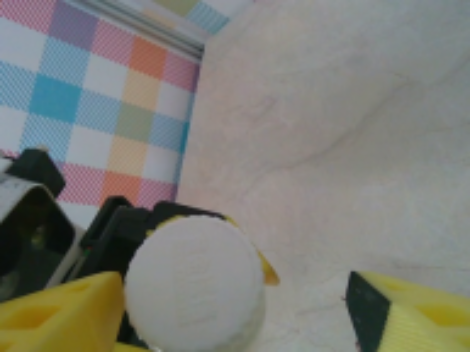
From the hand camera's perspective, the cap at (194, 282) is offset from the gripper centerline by 0.4 in up.
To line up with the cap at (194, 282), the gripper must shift left.
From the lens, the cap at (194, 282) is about 3.2 in away.
